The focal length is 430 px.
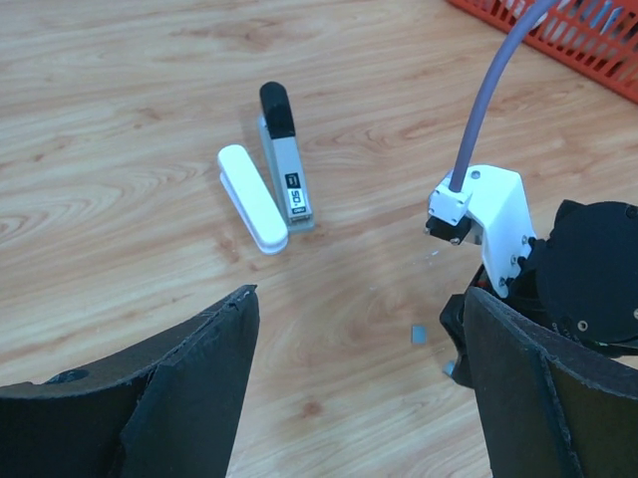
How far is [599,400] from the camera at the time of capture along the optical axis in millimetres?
61

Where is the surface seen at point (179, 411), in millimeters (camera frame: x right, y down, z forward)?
(-27, 34, 87)

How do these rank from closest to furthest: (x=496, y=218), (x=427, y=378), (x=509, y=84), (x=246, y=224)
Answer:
(x=496, y=218)
(x=427, y=378)
(x=246, y=224)
(x=509, y=84)

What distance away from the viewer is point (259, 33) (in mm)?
550

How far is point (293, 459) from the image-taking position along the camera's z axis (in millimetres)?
361

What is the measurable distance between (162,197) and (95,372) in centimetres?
39.2

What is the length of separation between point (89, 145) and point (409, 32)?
1.365 ft

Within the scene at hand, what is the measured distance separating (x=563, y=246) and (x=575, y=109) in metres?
0.484

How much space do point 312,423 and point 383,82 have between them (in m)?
0.401

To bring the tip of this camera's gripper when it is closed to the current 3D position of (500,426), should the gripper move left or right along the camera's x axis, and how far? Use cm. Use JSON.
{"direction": "right", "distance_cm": 3.1}

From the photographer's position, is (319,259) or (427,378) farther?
(319,259)

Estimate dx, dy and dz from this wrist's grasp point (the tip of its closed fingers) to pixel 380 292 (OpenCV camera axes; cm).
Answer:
(4.7, 3.4, 27.7)

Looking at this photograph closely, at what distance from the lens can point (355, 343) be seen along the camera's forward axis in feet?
1.323

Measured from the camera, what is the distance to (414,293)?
427 mm

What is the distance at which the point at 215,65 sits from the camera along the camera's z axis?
0.522 metres

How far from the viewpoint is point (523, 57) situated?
577 millimetres

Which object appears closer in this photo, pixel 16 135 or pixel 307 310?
pixel 307 310

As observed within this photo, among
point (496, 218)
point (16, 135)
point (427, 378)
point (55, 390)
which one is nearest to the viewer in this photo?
point (55, 390)

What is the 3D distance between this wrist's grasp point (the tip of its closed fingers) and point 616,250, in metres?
0.099

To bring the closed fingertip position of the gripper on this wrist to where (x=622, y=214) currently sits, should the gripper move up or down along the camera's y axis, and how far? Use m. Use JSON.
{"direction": "up", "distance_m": 0.028}

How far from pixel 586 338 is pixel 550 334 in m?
0.075

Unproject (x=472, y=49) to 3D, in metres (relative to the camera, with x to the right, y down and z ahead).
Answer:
(0.211, -0.262, 0.574)

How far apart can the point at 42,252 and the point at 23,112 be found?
0.163 metres

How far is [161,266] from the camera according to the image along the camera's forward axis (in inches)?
16.54

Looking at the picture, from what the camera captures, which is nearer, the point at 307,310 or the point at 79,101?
the point at 307,310

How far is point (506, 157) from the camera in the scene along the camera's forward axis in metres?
0.505

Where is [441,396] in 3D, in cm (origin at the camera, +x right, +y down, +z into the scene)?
(11.4, 14.7, 38.8)
